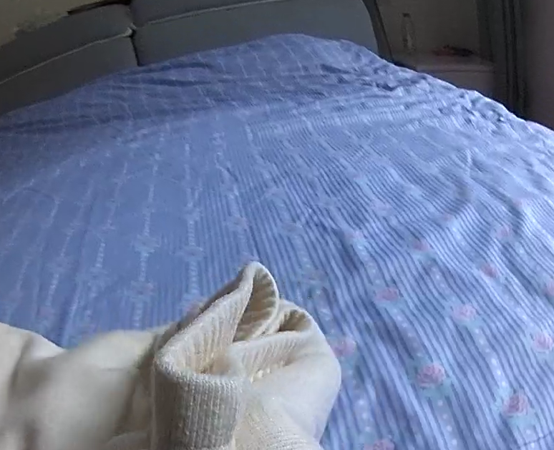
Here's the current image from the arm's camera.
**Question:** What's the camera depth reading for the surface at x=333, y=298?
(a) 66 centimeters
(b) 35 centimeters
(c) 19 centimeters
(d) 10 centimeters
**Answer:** (b) 35 centimeters

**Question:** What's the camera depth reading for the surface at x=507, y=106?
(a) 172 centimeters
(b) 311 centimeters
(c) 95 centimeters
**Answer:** (a) 172 centimeters

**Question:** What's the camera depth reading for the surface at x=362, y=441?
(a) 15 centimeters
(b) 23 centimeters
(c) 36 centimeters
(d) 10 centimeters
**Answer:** (b) 23 centimeters

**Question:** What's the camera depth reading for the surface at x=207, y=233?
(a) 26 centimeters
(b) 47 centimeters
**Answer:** (b) 47 centimeters

